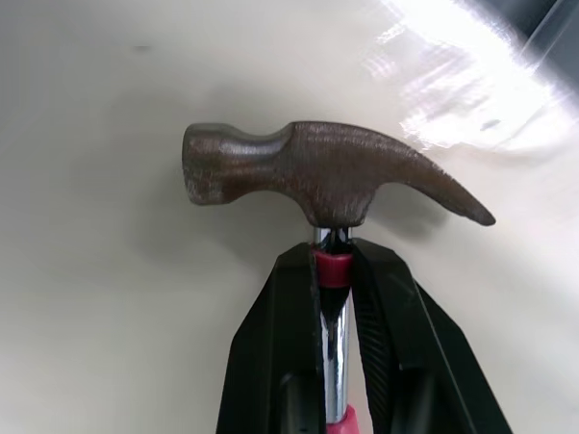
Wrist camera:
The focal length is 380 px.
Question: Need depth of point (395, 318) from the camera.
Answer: Approximately 6.6 cm

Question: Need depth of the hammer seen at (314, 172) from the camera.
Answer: Approximately 8.4 cm

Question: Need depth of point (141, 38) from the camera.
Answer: Approximately 8.8 cm

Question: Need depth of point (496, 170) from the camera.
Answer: Approximately 10.4 cm

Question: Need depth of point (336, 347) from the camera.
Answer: Approximately 9.4 cm

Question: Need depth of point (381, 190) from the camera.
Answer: Approximately 10.0 cm

